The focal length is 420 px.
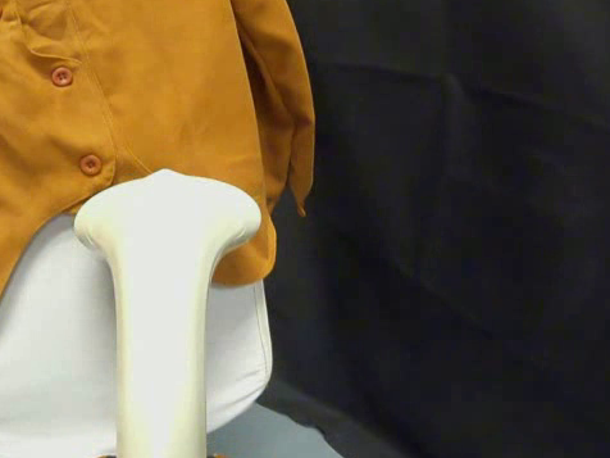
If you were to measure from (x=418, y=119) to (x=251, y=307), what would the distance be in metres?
0.433

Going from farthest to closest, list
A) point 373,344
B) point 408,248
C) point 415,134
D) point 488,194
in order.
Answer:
point 373,344
point 408,248
point 415,134
point 488,194

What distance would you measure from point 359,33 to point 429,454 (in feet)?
2.969

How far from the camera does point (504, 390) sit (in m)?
0.613

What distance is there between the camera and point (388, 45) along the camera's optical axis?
0.612 metres

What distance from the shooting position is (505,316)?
60.2cm

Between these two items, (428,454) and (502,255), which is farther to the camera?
(428,454)

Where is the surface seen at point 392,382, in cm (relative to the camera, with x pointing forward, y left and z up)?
(79.7, -19.8, -34.2)

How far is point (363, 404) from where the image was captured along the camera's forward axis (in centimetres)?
86.3

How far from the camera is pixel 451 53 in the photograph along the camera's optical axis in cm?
54.3

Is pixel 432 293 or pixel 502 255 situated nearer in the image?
pixel 502 255

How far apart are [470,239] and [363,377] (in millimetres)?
433

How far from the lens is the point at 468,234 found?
2.039ft

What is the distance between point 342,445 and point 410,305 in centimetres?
50.1

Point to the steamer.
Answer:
[159, 370]

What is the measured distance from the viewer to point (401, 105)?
64.1 cm

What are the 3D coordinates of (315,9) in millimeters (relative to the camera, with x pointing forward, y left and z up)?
(676, -58, 456)

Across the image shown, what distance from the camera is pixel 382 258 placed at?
755 mm
